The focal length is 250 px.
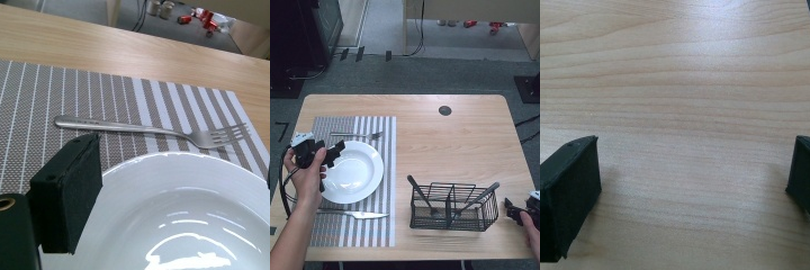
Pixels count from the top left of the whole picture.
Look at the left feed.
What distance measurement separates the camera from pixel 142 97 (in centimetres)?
28.1

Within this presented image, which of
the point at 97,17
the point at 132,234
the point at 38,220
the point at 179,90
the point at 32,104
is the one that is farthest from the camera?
the point at 97,17

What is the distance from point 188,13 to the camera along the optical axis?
2300mm

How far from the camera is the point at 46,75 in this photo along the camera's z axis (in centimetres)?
26.6

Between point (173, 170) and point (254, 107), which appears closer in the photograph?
point (173, 170)

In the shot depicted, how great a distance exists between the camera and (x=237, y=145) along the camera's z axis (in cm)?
26.6

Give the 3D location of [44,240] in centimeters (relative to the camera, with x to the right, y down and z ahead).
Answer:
(-2.5, 2.9, 7.0)

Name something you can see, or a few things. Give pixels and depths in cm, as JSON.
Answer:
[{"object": "plate", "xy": [196, 224], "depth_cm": 18.0}, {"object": "fork", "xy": [151, 128], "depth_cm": 24.7}]

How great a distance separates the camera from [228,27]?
2.265 m

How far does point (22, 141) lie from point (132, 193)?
106mm

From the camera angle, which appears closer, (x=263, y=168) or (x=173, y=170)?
(x=173, y=170)

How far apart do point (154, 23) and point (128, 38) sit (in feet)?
5.864

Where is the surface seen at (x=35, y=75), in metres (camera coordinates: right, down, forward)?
(-0.101, -0.062, 0.264)

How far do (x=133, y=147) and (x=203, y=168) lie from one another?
70 millimetres

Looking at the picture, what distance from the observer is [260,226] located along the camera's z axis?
0.175m

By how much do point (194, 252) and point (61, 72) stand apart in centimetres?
22.1

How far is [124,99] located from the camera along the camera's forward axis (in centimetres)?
27.1

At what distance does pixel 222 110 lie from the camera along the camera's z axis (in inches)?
11.87
